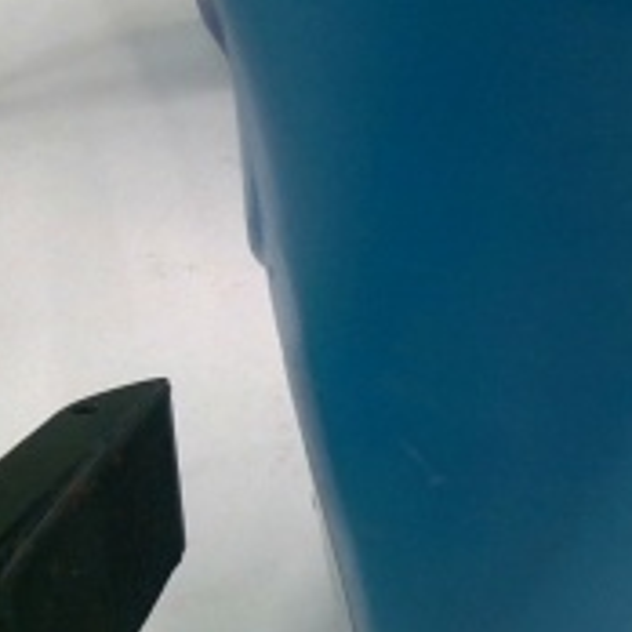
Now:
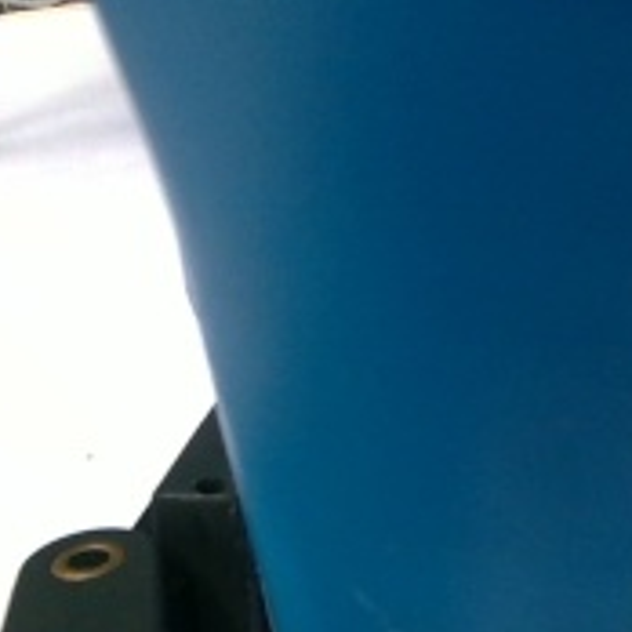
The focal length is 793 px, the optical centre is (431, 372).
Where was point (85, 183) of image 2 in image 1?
[76, 141]
